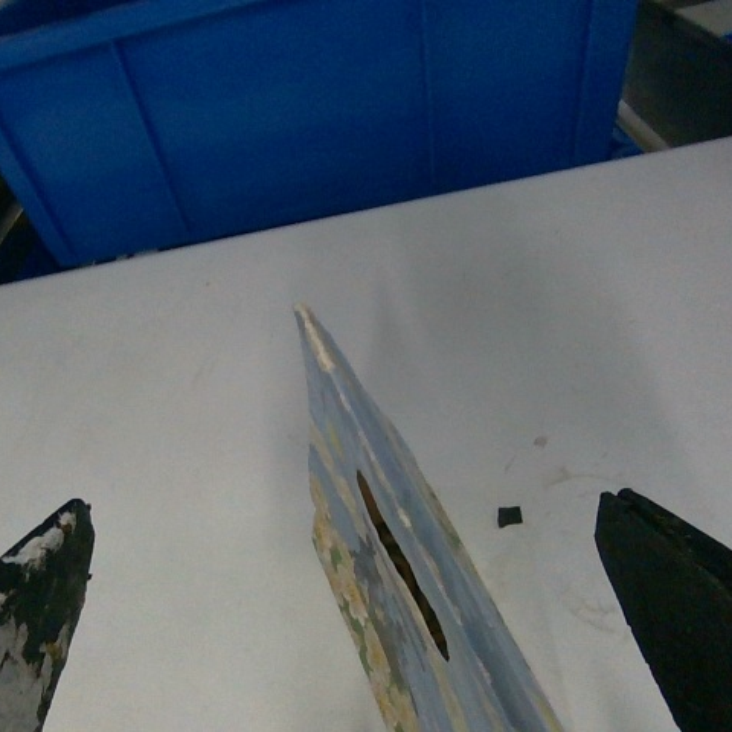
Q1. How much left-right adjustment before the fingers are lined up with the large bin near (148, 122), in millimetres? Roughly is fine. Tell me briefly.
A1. Approximately 107 millimetres left.

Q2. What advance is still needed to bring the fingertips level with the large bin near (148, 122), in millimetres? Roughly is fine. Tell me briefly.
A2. That'd be 374 millimetres.

